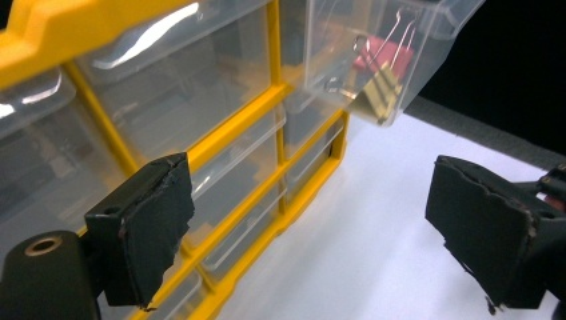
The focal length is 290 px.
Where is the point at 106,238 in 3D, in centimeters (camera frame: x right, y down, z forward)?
(-3.8, 1.7, 6.2)

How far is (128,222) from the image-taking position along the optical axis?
6.2 cm

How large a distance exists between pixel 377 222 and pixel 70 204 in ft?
1.130

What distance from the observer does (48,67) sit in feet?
0.303

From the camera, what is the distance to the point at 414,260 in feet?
1.154

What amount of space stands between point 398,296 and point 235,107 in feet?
0.920

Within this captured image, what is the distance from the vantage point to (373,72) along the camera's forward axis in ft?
0.569

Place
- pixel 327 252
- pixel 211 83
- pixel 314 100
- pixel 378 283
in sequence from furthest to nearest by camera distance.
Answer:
pixel 327 252
pixel 378 283
pixel 314 100
pixel 211 83

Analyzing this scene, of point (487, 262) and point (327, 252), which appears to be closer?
point (487, 262)

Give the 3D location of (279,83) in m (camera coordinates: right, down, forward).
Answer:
(-0.002, -0.059, 0.223)

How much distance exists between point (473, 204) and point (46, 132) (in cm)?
14.8

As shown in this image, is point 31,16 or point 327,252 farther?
point 327,252

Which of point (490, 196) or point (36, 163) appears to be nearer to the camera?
point (490, 196)

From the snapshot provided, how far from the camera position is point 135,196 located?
7.0cm

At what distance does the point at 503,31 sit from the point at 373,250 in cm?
101.2

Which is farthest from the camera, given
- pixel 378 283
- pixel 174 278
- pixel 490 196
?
pixel 378 283

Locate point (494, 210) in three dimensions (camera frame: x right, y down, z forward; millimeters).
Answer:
(51, 12, 70)

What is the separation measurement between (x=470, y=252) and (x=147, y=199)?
0.280 ft

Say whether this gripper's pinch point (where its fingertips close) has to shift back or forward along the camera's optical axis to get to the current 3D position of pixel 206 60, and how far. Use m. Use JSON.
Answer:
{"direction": "forward", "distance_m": 0.047}

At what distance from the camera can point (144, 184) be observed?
75 millimetres

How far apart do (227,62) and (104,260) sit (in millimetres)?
137

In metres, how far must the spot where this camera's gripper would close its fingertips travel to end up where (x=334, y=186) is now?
0.320

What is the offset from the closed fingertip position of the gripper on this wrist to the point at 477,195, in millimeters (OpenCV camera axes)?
(41, 2, -39)

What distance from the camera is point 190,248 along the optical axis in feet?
0.755

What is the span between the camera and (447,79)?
118.8 cm

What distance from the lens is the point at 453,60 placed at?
1121 millimetres

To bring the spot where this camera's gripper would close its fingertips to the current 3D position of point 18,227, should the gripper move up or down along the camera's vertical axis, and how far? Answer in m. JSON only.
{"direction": "down", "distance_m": 0.020}
